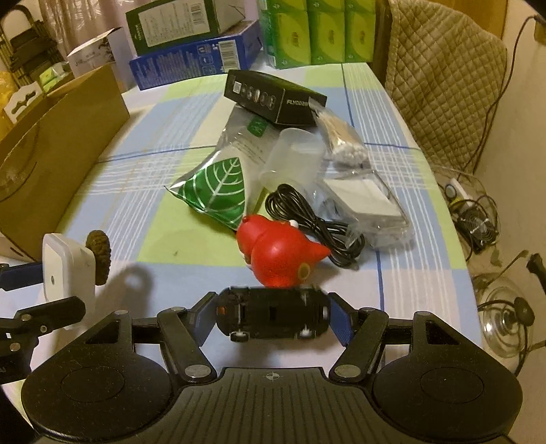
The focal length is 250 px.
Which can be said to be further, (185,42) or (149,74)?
(149,74)

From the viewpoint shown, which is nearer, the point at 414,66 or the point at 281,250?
the point at 281,250

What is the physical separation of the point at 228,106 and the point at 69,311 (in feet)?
1.22

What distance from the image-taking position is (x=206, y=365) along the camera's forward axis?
0.196 feet

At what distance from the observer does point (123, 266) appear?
0.22 meters

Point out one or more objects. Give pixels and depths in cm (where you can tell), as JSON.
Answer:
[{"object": "red toy", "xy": [278, 258], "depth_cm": 17.0}, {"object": "brown disc", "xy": [99, 253], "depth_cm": 16.2}, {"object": "black toy car", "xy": [273, 316], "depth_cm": 12.7}, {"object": "black cable", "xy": [309, 219]}]

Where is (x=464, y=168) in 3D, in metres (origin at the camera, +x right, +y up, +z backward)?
(0.659, 0.230, -0.671)

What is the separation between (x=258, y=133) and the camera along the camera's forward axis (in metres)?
0.26

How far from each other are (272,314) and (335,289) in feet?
0.27

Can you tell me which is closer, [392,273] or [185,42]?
[392,273]

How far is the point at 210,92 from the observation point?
1.382 feet

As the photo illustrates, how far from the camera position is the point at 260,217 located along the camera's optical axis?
200 millimetres

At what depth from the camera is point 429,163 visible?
2.280ft

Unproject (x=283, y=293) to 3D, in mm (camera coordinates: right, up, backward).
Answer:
(6, -31, -133)

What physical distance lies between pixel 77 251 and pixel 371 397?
0.603 feet

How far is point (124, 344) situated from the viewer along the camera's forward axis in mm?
62

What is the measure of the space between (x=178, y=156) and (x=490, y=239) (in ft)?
2.50

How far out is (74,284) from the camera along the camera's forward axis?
134 millimetres
